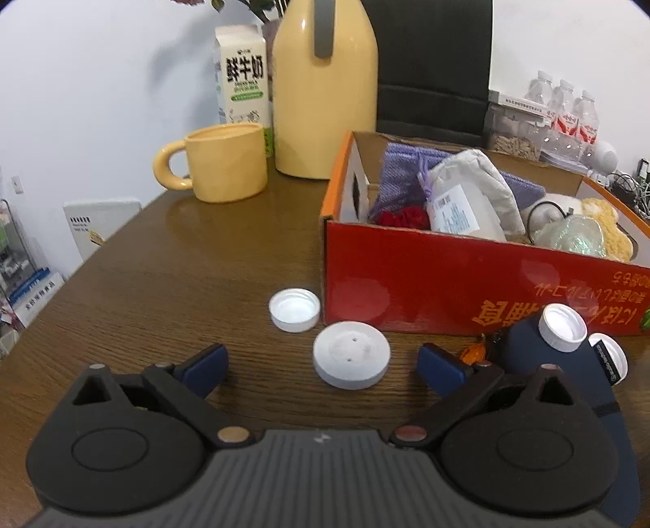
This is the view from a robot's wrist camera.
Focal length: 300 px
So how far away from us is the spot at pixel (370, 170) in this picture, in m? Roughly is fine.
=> About 0.33 m.
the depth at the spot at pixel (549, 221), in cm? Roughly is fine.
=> Roughly 23 cm from the viewpoint.
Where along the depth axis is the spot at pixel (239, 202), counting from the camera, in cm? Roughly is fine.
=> Roughly 32 cm.
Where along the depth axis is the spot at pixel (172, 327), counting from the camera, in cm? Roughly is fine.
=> 17 cm or so.
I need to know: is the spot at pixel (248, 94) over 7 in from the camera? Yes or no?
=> Yes
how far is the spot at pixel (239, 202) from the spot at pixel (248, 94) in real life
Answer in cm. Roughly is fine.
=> They're about 20 cm apart.
